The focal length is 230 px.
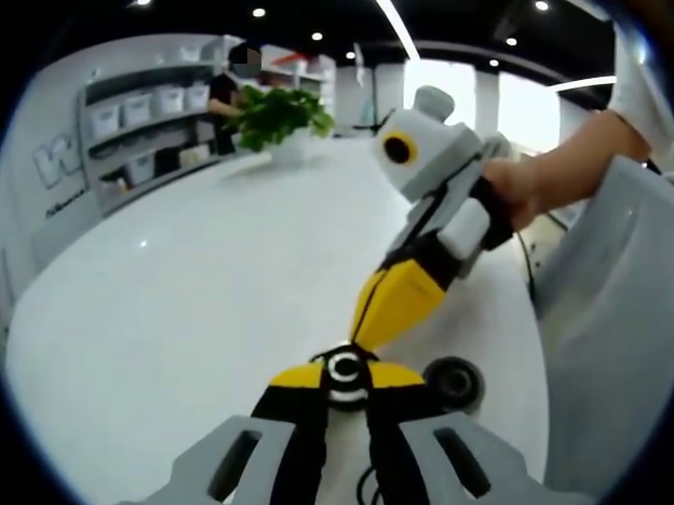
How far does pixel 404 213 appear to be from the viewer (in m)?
0.347

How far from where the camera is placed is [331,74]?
3.493m

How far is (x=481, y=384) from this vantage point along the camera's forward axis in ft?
0.320

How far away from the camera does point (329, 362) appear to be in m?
0.121

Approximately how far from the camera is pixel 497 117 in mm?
3282

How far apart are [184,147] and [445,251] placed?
2.812 meters

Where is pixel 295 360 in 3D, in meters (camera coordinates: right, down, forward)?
(-0.029, 0.076, 0.146)

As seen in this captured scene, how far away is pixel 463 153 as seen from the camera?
0.426 ft

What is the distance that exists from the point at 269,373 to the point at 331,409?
0.163ft

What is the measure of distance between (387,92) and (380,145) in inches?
210.26

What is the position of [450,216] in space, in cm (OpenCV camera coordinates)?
(6.1, -2.0, 11.2)

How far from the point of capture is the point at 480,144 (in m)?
0.131

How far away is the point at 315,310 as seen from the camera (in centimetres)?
18.8

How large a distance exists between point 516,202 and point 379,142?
124 mm

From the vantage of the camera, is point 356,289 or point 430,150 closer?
point 430,150

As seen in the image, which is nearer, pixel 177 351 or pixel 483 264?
pixel 177 351

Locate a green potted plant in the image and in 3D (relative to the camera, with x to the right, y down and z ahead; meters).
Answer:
(275,114), at (-0.184, -0.414, 0.584)

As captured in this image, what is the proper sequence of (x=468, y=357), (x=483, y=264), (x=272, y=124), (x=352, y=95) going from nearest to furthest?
(x=468, y=357) < (x=483, y=264) < (x=272, y=124) < (x=352, y=95)
